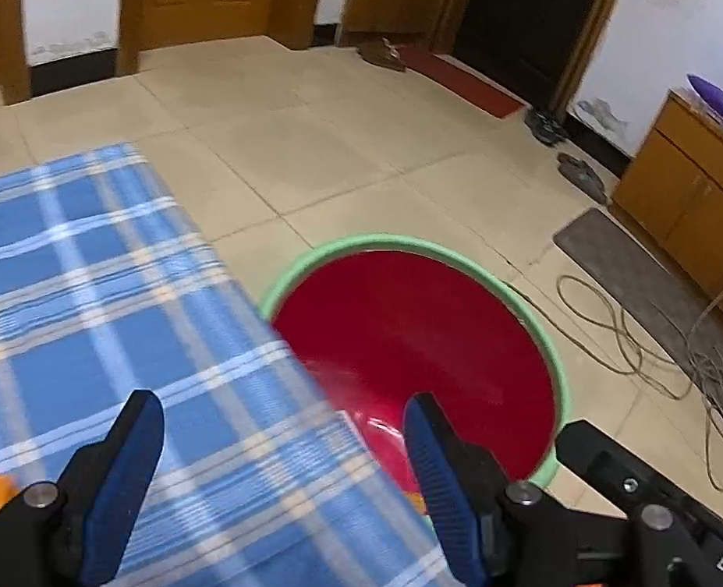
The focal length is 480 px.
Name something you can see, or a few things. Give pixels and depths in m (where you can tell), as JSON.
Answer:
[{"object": "blue plaid tablecloth", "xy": [23, 306], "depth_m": 0.244}, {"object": "wooden cabinet", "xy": [717, 221]}]

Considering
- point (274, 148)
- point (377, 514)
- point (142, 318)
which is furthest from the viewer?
point (274, 148)

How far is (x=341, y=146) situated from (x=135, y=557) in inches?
59.40

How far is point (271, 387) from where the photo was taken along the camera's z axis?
266 mm

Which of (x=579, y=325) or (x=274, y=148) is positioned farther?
(x=274, y=148)

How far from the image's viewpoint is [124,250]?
299 millimetres

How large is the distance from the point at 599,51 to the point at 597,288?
137.1cm

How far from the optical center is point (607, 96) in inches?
80.51

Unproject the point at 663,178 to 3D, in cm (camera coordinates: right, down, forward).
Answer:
(119.1, -42.0, 155.8)

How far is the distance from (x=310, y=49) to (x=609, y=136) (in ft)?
5.16

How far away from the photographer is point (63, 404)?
216 millimetres

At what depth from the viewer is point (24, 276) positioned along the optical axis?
0.846 feet

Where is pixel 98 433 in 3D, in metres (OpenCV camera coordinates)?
(-0.134, 0.075, 0.214)

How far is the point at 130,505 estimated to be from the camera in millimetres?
83

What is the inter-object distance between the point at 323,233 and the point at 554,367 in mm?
933

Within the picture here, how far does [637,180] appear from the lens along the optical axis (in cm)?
165.2

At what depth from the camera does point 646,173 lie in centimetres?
160.9

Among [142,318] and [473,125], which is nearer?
[142,318]
